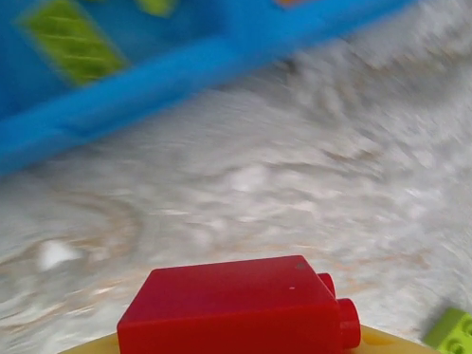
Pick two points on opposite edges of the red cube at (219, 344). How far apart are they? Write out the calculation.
Actual size ≈ 4.5 cm
Edge pixels: (119, 344), (356, 344)
Apparent size = 356 - 119 = 237 px
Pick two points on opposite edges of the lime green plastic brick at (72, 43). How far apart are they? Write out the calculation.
Actual size ≈ 3.3 cm
Edge pixels: (52, 61), (94, 25)
Apparent size = sqrt((94 - 52)^2 + (61 - 25)^2) = 55 px
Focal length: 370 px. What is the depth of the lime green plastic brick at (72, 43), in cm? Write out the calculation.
Depth = focal length * actual size / apparent size = 370 * 3.3 / 55 = 22.2 cm
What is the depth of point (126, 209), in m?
0.240
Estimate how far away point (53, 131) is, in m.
0.188
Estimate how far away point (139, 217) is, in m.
0.240
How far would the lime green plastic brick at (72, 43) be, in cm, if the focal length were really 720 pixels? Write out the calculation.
Depth = focal length * actual size / apparent size = 720 * 3.3 / 55 = 43.2 cm
